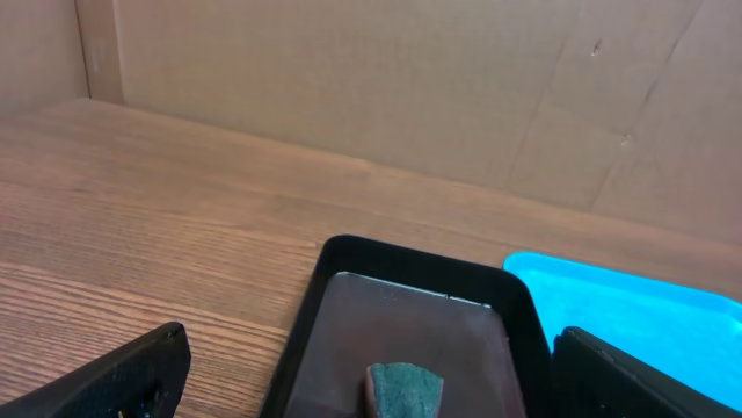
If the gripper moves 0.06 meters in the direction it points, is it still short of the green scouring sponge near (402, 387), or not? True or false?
true
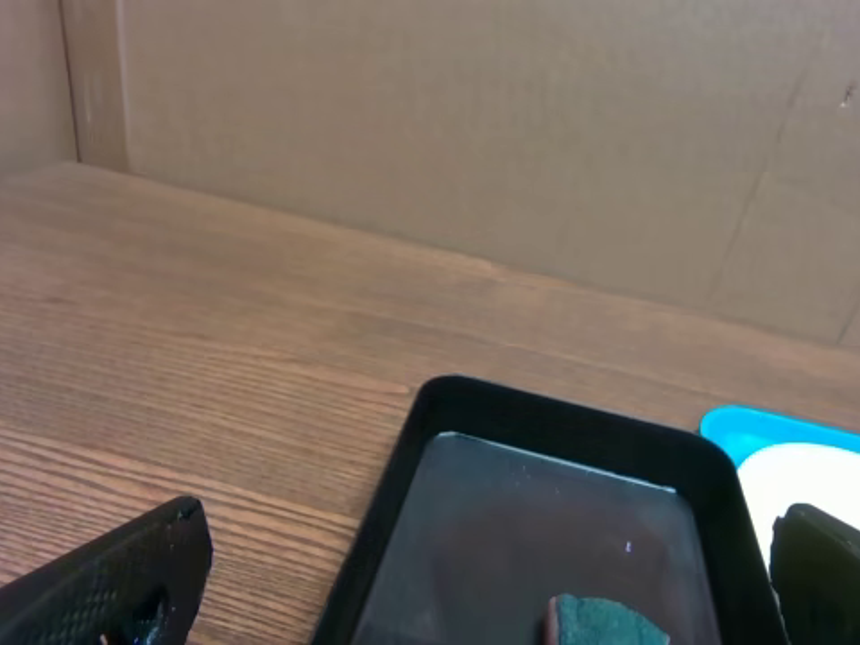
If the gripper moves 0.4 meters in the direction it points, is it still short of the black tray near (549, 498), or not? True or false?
false
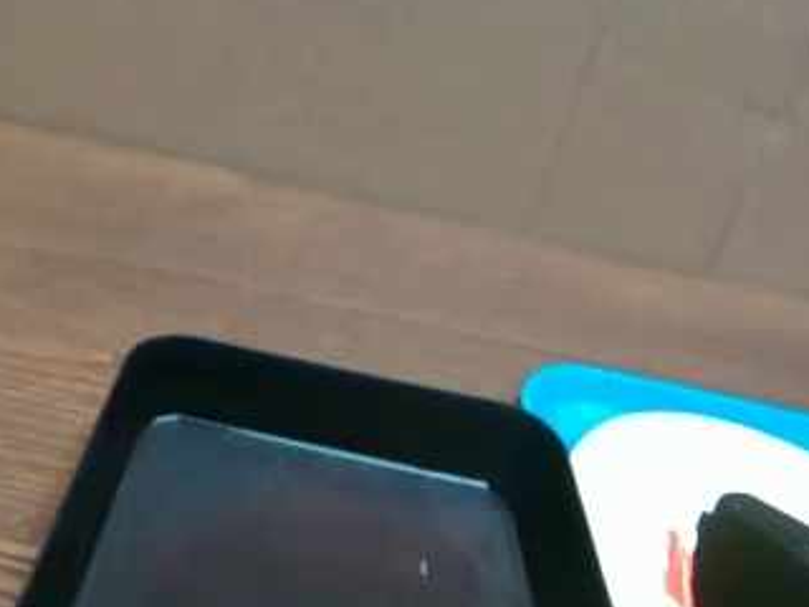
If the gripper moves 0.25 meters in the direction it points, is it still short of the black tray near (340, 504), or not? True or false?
false
